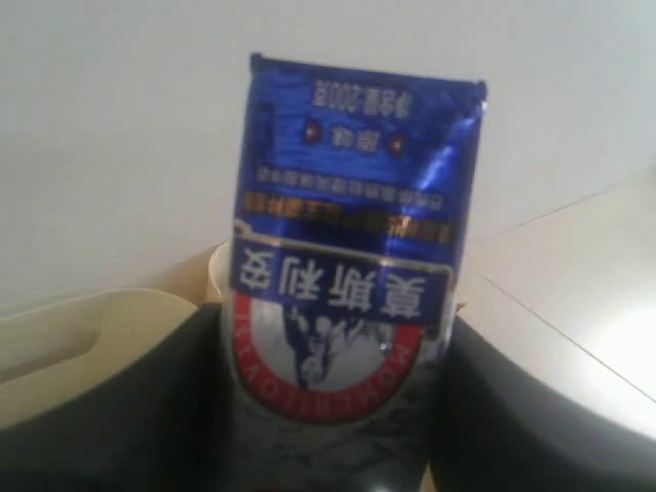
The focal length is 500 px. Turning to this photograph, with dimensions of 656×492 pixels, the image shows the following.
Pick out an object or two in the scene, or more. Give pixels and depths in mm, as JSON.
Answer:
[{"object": "white-blue carton", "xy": [349, 267], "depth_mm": 88}]

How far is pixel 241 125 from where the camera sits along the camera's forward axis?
0.331 m

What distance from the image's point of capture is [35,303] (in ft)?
1.051

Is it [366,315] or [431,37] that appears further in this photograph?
[431,37]

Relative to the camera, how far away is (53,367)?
1.099 ft

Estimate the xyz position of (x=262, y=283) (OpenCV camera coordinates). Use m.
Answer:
(-0.011, 0.011, 0.090)

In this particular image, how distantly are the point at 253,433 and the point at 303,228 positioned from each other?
0.039 metres

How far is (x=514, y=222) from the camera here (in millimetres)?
872

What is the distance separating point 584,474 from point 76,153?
27.5cm

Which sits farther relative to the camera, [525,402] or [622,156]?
[622,156]

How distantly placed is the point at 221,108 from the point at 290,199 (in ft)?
0.783

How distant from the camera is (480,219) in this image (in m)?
0.762

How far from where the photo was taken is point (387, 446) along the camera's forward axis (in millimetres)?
93

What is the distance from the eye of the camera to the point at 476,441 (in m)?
0.074

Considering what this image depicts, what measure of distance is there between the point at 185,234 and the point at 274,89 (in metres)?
0.298

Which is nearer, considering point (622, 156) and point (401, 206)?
point (401, 206)

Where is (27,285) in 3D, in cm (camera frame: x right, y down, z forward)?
(-18.1, 3.8, 30.8)

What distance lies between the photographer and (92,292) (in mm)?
349
